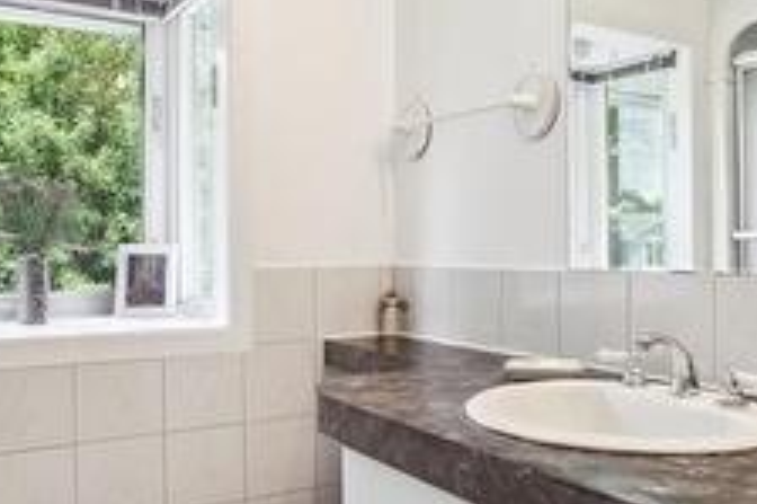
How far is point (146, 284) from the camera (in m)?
2.24
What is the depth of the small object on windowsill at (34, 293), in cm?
206.8
